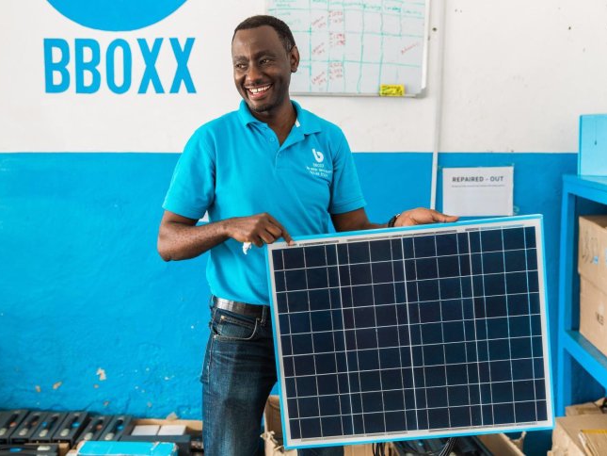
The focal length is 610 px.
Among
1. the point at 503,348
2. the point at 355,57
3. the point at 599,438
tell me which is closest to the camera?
the point at 503,348

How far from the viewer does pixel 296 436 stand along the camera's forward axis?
1590 mm

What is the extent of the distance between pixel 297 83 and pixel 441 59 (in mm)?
642

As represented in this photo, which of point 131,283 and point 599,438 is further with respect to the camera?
point 131,283

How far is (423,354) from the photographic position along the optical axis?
1571 mm

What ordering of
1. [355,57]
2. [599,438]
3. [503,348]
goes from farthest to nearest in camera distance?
[355,57] > [599,438] > [503,348]

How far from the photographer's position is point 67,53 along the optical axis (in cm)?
274

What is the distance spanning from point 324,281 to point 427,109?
1458mm

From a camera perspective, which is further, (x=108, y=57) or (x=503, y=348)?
(x=108, y=57)

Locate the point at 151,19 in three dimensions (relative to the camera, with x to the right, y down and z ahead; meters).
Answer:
(-0.68, -0.93, 2.71)

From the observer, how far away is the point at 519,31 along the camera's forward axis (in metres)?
2.69

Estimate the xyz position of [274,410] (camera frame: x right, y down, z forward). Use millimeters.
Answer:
(-126, 788, 2639)

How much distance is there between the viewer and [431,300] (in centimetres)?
155

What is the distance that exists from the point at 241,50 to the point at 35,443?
2.07 meters

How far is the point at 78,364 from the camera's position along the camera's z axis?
2.93 meters

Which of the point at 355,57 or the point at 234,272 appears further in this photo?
the point at 355,57

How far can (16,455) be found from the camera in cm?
261

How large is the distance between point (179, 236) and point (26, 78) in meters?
1.67

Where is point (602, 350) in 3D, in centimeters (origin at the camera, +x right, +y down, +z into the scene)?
(119, 49, 245)

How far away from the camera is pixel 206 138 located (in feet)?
5.36

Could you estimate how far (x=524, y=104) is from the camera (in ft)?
8.99

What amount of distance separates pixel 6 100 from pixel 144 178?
73cm

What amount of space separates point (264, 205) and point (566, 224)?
1614 mm
